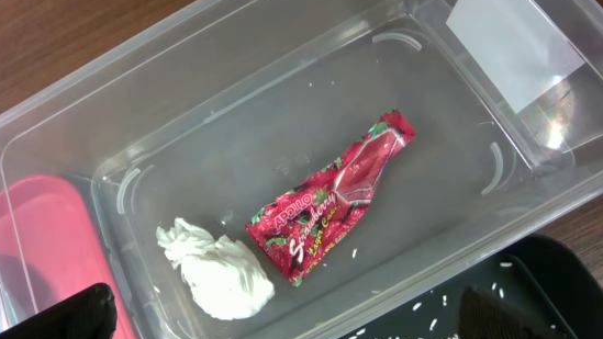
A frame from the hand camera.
What is the Euclidean distance between the surface at (38,191) and the surface at (264,168), in cm? Return JSON.
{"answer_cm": 14.8}
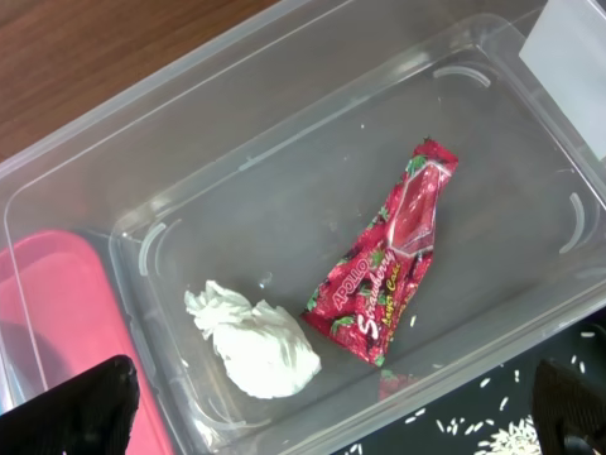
What is the Euclidean distance between the surface at (184,329) and the surface at (96,127), in cm? Return JSON.
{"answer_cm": 13.5}
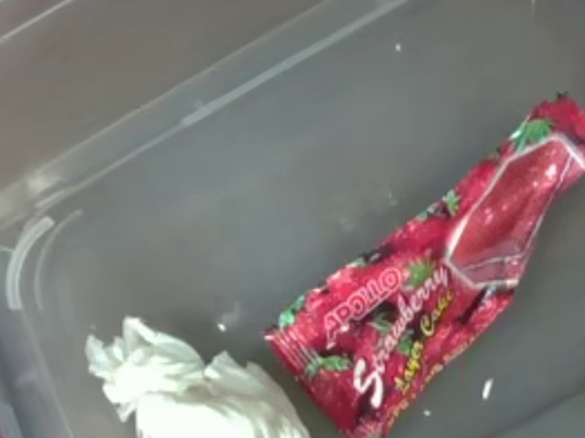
What is the Euclidean distance between the surface at (27,212) and the surface at (336,410), in cm? Return JSON.
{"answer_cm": 14.7}
